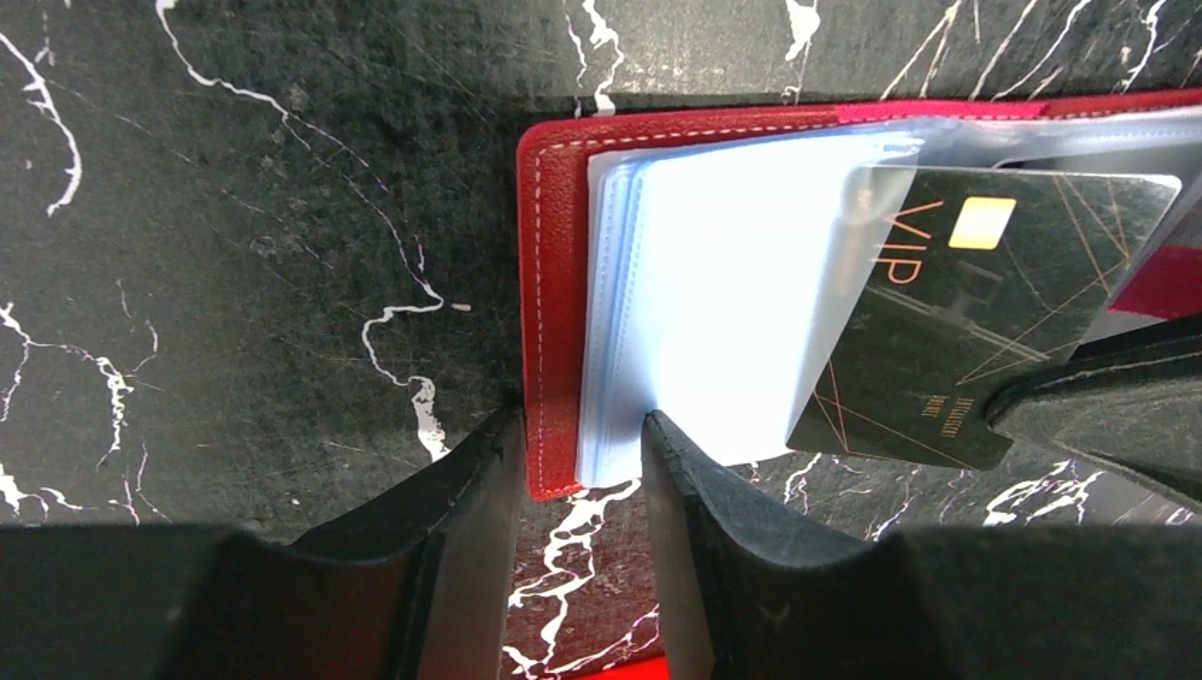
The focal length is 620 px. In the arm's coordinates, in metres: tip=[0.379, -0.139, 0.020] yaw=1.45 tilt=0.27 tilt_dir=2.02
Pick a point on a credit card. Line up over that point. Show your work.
Credit card: at (978, 325)
Going straight down, the gripper lands at: (580, 418)
Gap right in the image ≈ 0.084 m
Gap up in the image ≈ 0.028 m
Image right, in the arm's axes = (cos(yaw), sin(yaw)) = (cos(1.45), sin(1.45)) = (0.121, 0.993)
Image up, in the arm's axes = (-sin(yaw), cos(yaw)) = (-0.993, 0.121)
Move = gap right × image right + gap up × image up = 0.084 × (0.121, 0.993) + 0.028 × (-0.993, 0.121) = (-0.018, 0.087) m
Goal = tip + move = (0.379, -0.139) + (-0.018, 0.087) = (0.361, -0.052) m
Length of the move = √((-0.018)² + 0.087²) = 0.089 m
Lined up to begin with (within 0.02 m)? 0.089 ≥ 0.02, so no
